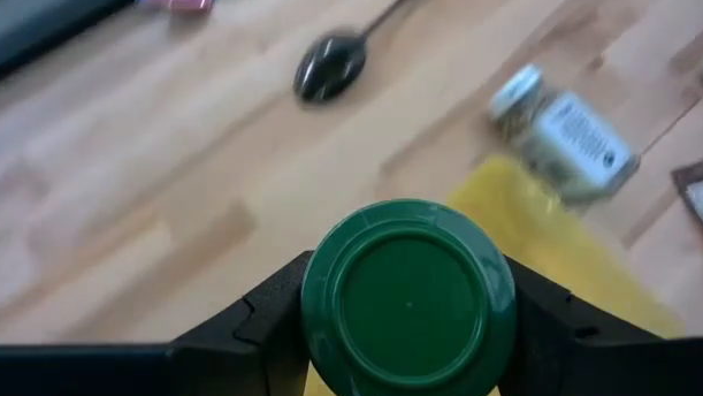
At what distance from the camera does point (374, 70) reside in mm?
305

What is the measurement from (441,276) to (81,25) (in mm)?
348

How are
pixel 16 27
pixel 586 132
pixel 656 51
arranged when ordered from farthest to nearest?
pixel 656 51
pixel 16 27
pixel 586 132

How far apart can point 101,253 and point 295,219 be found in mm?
139

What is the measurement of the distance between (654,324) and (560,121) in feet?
0.561

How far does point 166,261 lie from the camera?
0.268 meters

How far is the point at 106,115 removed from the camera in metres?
0.285

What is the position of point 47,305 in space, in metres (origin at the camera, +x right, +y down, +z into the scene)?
(-0.210, 0.074, 0.258)

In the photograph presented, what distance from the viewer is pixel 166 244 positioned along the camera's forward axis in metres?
0.270

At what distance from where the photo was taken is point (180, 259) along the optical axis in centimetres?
26.8

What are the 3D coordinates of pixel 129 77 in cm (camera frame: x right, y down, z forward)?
(-17.3, -9.4, 29.1)

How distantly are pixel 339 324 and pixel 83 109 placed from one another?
0.307 metres

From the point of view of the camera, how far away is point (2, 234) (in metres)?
0.265

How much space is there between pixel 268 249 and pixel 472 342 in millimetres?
219

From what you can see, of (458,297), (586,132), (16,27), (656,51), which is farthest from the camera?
(656,51)

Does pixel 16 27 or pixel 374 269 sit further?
pixel 16 27

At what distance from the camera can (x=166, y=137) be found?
0.933 ft

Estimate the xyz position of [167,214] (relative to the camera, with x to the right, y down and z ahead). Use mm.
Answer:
(-135, 12, 274)

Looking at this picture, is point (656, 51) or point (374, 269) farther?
point (656, 51)

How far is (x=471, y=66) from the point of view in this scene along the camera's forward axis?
31.3 cm

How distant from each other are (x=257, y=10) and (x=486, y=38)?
7.70 inches

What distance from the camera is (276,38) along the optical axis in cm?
30.5
